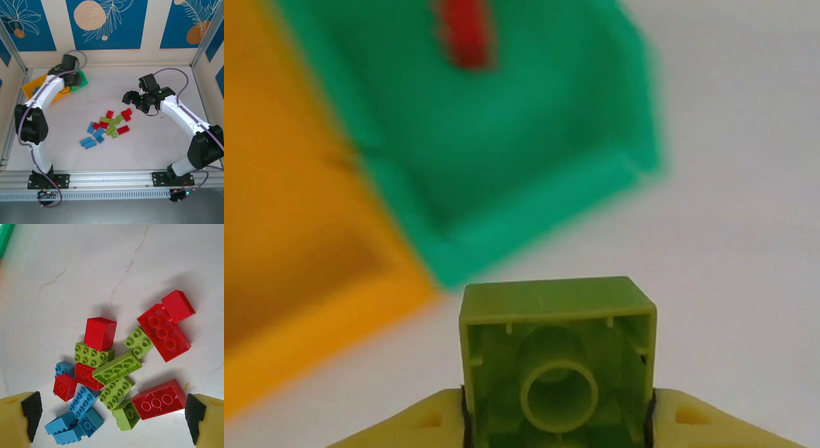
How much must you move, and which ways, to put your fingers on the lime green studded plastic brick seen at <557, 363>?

Left: 1 mm / up: 20 mm / back: 7 mm.

